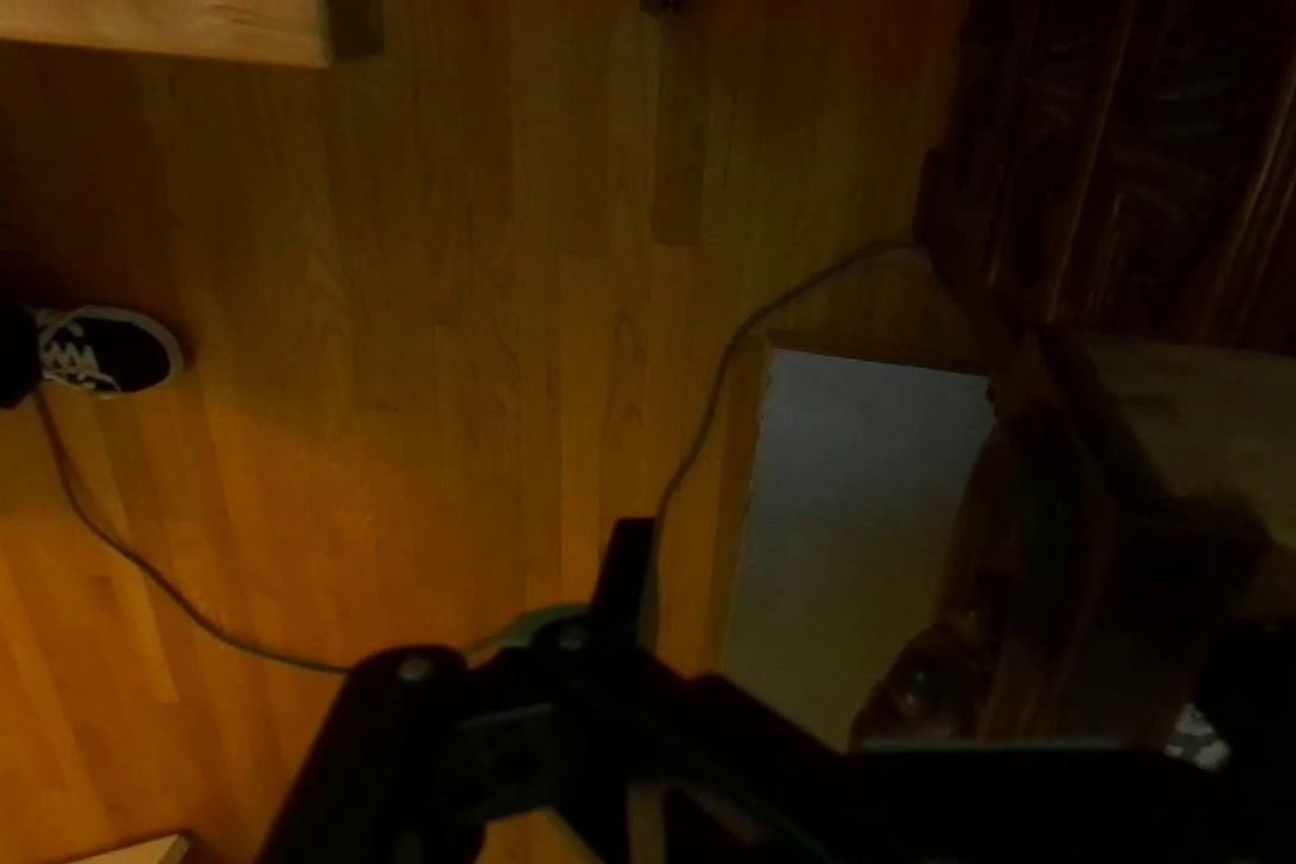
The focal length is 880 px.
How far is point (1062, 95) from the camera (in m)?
0.45
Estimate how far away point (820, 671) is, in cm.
62.8
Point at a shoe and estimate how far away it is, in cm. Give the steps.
Position in the image: (111, 352)
Opposite edges: (106, 307), (106, 394)
Size in the image = 394 - 307 = 87 px
True size ~ 11.7 cm
Distance from the camera = focal length * true size / size in the image = 880 * 11.7 / 87 = 118.3 cm
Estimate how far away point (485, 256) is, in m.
1.09
